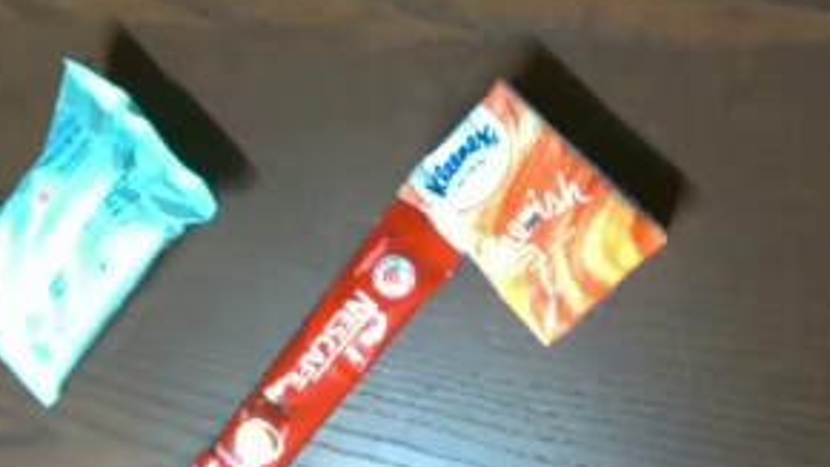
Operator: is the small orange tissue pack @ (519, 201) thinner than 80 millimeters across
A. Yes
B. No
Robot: A. Yes
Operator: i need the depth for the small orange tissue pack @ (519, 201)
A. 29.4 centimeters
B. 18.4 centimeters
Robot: A. 29.4 centimeters
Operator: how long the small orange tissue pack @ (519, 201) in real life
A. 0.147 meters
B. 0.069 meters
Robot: B. 0.069 meters
